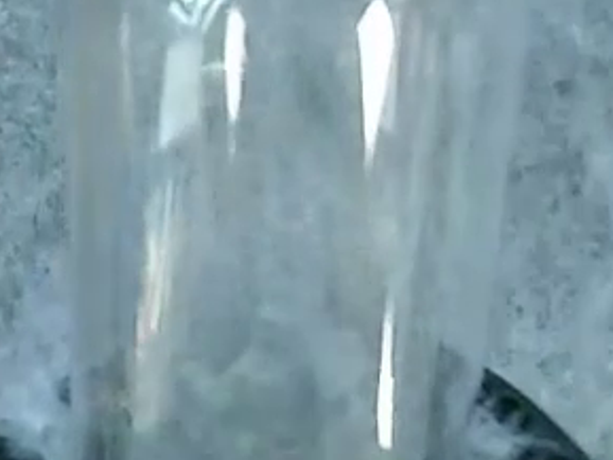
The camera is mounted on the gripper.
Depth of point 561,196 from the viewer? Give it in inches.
5.3 inches.

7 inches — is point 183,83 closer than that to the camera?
Yes.

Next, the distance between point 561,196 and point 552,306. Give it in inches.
0.6 inches.

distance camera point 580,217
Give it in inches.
5.3 inches.

